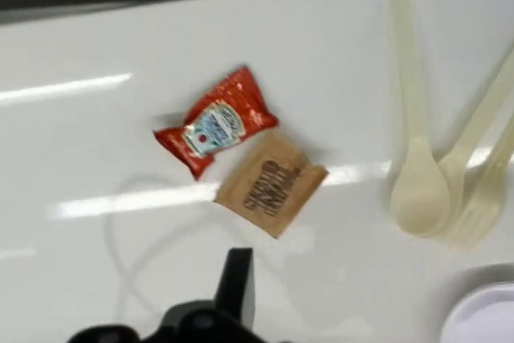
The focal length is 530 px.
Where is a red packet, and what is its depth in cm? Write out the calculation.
Position in the image: (245, 103)
Opposite edges: (173, 153), (261, 94)
Apparent size = sqrt((261 - 173)^2 + (153 - 94)^2) = 106 px
Real size ≈ 6.2 cm
Depth = focal length * real size / apparent size = 530 * 6.2 / 106 = 31.0 cm
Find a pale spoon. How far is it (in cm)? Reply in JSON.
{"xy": [419, 201], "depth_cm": 33.0}
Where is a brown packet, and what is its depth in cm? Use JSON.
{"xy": [270, 187], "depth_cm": 33.2}
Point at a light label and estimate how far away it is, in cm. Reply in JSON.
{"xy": [214, 128], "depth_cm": 31.3}
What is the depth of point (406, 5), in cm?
29.6
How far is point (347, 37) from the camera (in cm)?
30.3
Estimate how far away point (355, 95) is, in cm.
31.6
